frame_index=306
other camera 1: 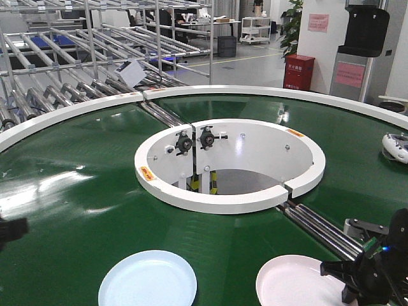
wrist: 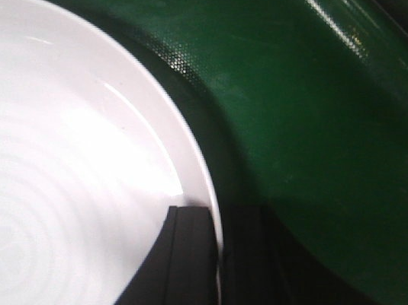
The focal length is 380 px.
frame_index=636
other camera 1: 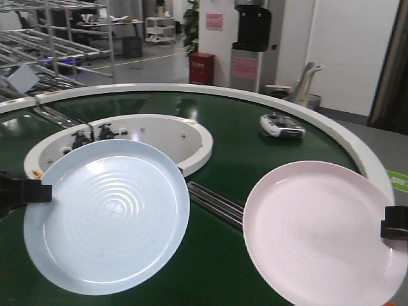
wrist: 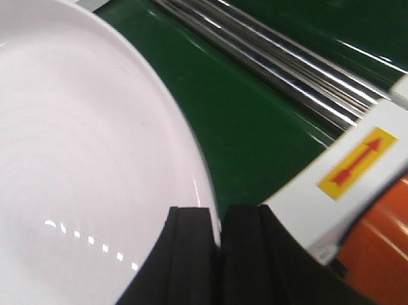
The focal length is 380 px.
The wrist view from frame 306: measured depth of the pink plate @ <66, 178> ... 16 cm
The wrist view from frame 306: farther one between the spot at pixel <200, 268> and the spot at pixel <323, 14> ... The spot at pixel <323, 14>
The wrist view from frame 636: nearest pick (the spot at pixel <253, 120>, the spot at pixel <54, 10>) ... The spot at pixel <54, 10>
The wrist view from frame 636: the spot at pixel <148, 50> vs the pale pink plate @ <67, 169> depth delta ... 42 cm
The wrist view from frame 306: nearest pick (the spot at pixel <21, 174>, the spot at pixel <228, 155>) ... The spot at pixel <228, 155>
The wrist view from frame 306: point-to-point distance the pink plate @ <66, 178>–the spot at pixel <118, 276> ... 5 cm
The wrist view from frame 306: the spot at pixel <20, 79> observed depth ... 14 cm
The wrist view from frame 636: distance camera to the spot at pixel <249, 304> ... 8 cm
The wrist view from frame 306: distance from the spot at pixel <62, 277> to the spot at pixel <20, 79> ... 8 cm
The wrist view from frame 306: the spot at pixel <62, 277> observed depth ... 17 cm
